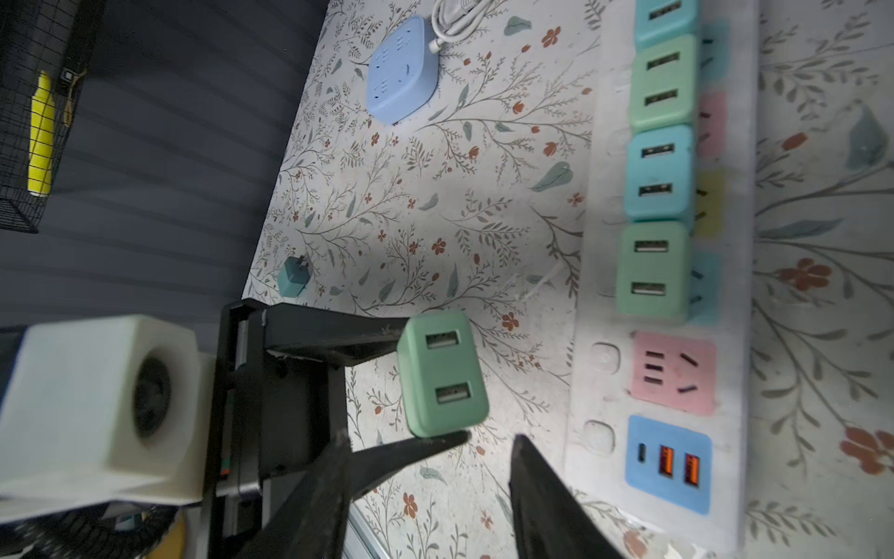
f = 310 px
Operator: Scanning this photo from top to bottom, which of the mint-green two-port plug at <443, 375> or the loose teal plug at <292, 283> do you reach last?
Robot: the mint-green two-port plug
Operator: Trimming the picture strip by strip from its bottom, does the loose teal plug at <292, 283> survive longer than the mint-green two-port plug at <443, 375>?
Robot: yes
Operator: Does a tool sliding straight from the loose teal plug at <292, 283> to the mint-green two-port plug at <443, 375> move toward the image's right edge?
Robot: yes
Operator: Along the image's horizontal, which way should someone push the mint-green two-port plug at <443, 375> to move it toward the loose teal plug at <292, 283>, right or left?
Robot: left
